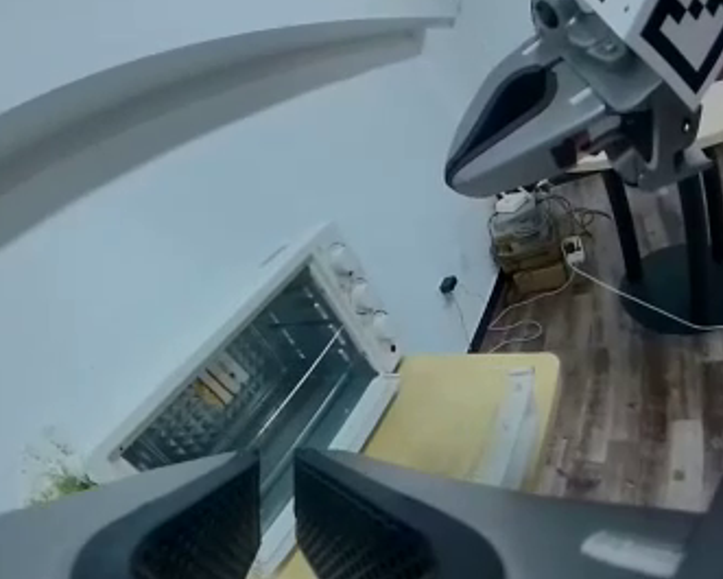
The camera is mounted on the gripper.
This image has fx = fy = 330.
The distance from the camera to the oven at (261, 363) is 61.8 cm.
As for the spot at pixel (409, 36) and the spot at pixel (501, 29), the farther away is the spot at pixel (501, 29).
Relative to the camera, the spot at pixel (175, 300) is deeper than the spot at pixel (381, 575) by 55.7 cm.
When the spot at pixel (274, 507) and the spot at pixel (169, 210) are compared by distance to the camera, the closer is the spot at pixel (274, 507).
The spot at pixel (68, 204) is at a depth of 47.8 cm.
